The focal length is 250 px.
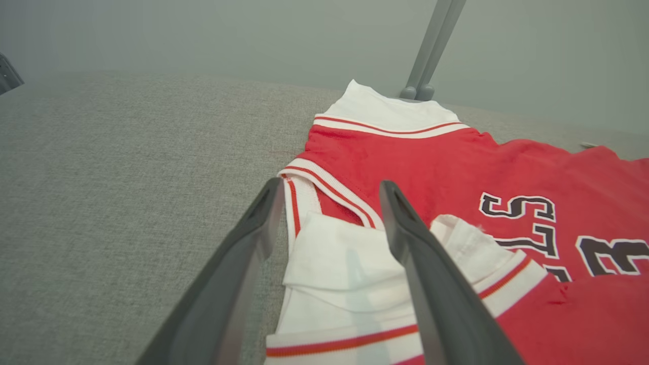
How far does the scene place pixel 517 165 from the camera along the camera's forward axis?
0.21m

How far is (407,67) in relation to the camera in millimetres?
569

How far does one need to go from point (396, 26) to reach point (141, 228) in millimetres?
558

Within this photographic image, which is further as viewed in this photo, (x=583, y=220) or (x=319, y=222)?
(x=583, y=220)

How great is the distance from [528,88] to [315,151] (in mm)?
734

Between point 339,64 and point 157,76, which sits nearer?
point 157,76

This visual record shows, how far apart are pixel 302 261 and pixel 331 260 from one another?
0.053 ft

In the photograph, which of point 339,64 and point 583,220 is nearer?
point 583,220

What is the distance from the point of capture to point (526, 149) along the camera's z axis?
0.23m

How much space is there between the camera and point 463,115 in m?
0.30

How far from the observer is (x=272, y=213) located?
88 millimetres

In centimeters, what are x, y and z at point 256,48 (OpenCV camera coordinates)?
(-14.4, -26.7, 52.5)

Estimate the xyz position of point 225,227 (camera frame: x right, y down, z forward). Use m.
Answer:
(-0.060, 0.033, 0.149)

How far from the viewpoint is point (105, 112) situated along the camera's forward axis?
0.21m

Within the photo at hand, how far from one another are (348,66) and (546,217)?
0.48m

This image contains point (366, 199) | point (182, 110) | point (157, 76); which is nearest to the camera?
point (366, 199)

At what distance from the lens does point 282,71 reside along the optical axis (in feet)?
1.84

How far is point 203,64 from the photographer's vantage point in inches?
21.30

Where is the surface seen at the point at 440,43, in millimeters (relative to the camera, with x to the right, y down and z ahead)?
(257, -290, 542)

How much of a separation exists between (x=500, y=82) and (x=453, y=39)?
0.630 feet

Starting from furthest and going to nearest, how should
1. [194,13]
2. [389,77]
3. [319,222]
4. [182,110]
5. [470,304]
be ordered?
[389,77] > [194,13] > [182,110] > [319,222] > [470,304]

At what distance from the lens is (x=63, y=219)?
14.1 cm

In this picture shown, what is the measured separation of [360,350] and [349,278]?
0.104 ft
